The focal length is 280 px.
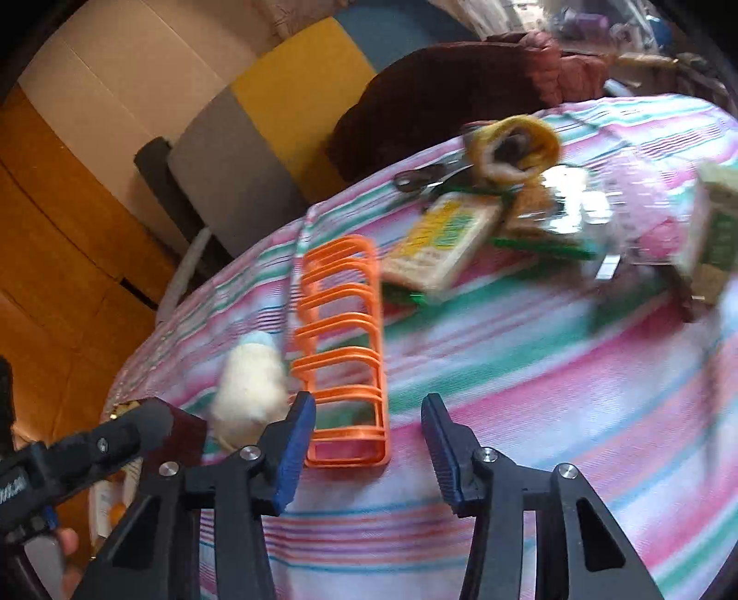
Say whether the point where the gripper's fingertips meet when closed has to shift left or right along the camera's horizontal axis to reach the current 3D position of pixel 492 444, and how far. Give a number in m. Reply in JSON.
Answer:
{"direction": "right", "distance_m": 0.052}

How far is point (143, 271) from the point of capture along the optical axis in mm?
996

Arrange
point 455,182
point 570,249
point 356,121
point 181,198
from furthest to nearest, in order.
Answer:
point 181,198 > point 356,121 > point 455,182 > point 570,249

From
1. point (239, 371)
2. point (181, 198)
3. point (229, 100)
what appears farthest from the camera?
point (181, 198)

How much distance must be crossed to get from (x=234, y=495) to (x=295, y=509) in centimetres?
8.6

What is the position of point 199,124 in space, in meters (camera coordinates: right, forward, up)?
(-0.555, 0.643, 0.658)

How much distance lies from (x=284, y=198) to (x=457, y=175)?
74.6 centimetres

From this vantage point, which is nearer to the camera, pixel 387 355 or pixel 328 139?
pixel 387 355

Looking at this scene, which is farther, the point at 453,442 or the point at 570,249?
the point at 570,249

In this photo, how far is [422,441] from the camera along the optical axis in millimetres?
120

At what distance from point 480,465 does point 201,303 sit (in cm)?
41.6

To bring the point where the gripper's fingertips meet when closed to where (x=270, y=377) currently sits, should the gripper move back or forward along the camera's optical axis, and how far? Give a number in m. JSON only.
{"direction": "forward", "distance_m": 0.026}

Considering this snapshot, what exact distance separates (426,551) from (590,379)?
102mm

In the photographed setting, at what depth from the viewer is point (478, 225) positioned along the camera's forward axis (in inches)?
6.12

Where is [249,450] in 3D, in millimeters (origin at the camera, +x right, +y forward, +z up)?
(-37, 76, -39)

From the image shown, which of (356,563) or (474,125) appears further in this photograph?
(474,125)

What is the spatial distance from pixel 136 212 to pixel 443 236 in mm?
1531

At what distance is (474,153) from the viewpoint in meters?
0.152

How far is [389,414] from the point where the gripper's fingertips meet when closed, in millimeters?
13

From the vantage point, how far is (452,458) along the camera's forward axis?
0.255ft

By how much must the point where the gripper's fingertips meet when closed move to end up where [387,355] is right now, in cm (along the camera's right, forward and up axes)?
(1.0, 2.7, 1.9)

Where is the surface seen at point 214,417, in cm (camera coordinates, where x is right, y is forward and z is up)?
(-8.9, 14.2, -5.5)

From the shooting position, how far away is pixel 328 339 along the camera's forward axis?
185 mm

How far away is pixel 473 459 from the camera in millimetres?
74

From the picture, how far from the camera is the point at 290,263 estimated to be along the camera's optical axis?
0.294 metres

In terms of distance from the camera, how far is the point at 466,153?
16.9 centimetres

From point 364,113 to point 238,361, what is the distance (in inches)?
23.72
